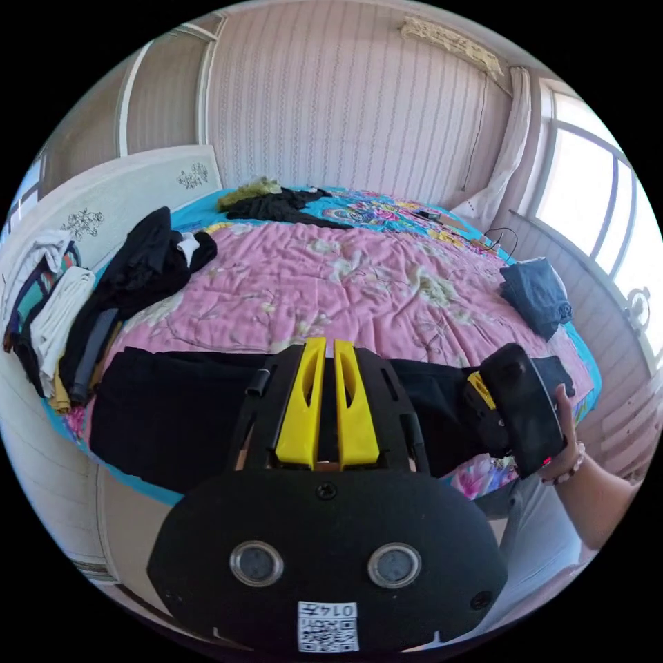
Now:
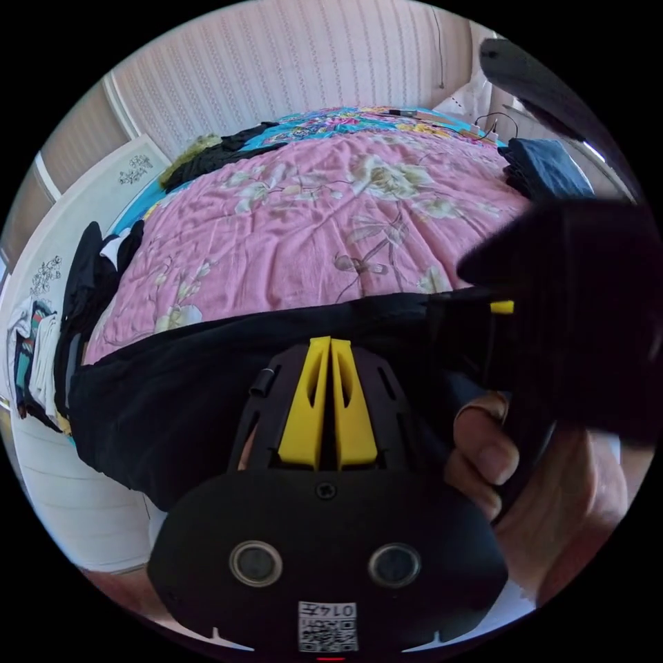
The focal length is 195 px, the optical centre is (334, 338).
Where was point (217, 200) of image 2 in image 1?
[308, 259]
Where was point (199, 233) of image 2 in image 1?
[299, 282]
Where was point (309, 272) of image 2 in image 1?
[402, 343]
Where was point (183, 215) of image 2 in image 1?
[271, 255]
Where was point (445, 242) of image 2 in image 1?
[465, 340]
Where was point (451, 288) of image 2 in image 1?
[469, 365]
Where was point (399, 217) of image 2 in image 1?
[441, 321]
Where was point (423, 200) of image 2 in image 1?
[452, 310]
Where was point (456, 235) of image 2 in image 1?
[471, 336]
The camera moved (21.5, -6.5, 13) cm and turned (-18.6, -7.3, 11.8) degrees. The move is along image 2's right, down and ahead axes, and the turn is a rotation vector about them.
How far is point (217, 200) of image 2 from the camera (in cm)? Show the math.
In image 1: (308, 259)
Lens distortion: too large to triangulate
Depth by eye ≈ 36.8 cm
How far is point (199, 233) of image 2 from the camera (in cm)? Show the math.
In image 1: (299, 282)
Lens distortion: too large to triangulate
Depth by eye ≈ 32.4 cm
